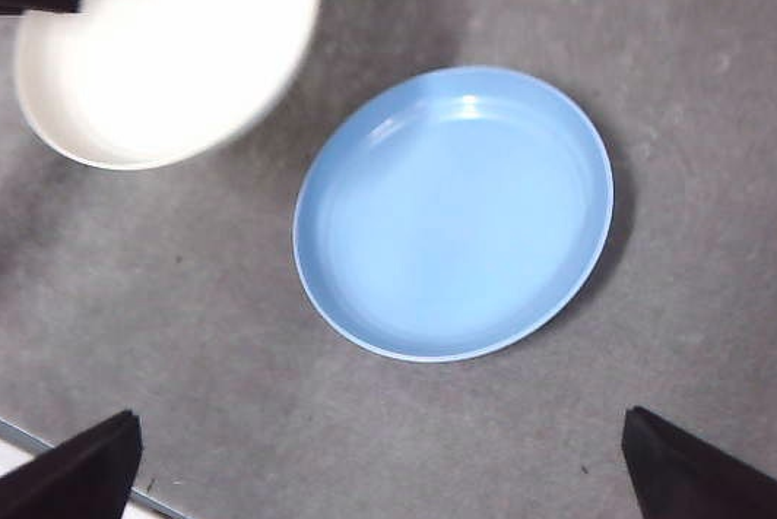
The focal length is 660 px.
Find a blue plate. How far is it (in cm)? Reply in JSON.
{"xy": [454, 208], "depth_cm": 41.9}
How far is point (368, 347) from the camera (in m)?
0.38
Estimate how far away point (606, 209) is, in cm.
36.5
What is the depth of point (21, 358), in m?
0.50
